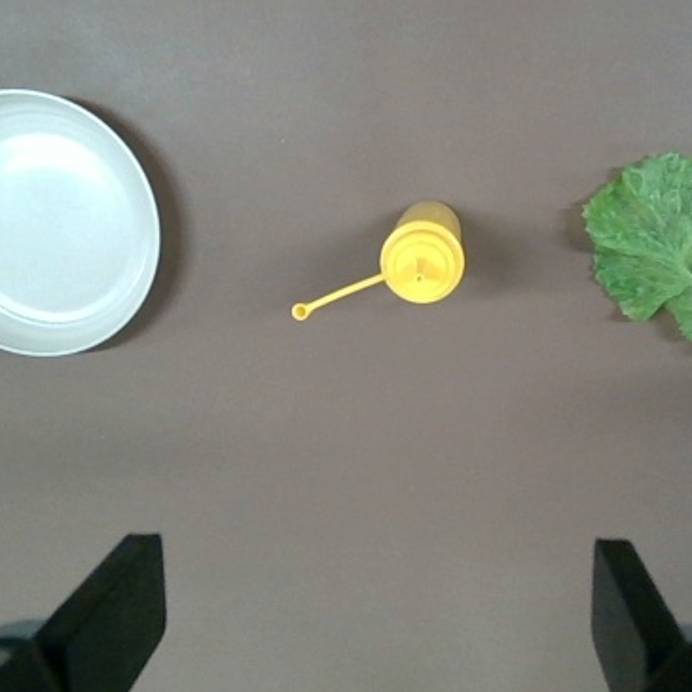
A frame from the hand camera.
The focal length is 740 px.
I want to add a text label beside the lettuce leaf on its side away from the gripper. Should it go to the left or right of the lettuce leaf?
Right
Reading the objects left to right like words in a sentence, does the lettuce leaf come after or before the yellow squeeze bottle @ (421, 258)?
After
